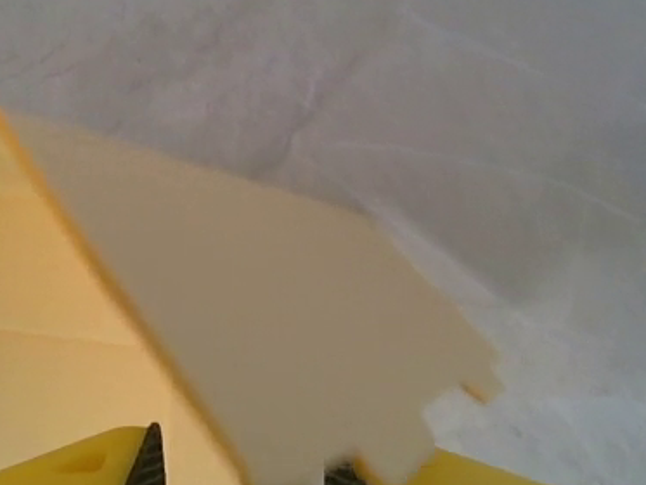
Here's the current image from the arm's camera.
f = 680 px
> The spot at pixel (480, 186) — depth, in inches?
5.5
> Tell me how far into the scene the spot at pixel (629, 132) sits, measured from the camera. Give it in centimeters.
13.0
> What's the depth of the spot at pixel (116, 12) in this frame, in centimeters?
16.9
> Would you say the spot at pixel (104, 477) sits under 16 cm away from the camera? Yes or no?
Yes
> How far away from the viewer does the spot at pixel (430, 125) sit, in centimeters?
14.3
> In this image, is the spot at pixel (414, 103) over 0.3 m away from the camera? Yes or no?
No
